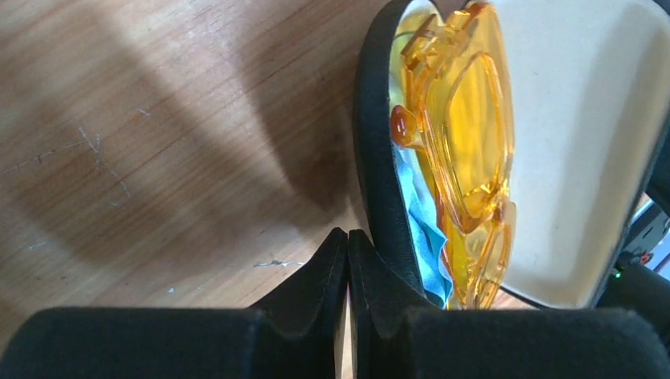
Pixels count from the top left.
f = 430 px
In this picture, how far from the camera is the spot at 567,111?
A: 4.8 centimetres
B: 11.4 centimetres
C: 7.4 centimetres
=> B
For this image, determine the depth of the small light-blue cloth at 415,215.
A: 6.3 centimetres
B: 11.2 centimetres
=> B
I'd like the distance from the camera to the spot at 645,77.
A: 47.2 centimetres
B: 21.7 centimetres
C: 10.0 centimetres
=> C
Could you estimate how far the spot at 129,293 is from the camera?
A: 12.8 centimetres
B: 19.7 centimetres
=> A
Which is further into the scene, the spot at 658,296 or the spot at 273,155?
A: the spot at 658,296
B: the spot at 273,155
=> A
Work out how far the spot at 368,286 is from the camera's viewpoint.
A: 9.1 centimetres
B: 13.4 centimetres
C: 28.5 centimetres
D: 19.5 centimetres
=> A
